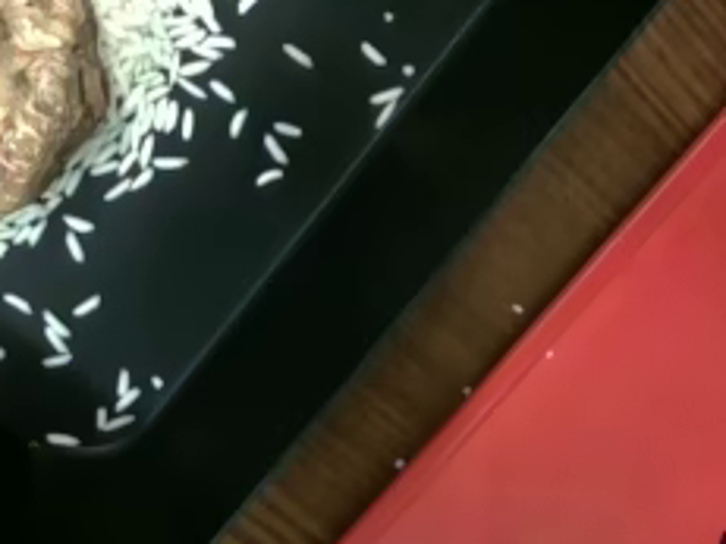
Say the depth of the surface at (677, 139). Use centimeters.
About 24 centimeters
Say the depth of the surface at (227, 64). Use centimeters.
About 20 centimeters
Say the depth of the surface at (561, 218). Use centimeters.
About 24 centimeters
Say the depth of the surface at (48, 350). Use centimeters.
About 21 centimeters
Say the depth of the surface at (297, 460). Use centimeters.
About 23 centimeters
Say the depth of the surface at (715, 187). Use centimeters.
About 24 centimeters
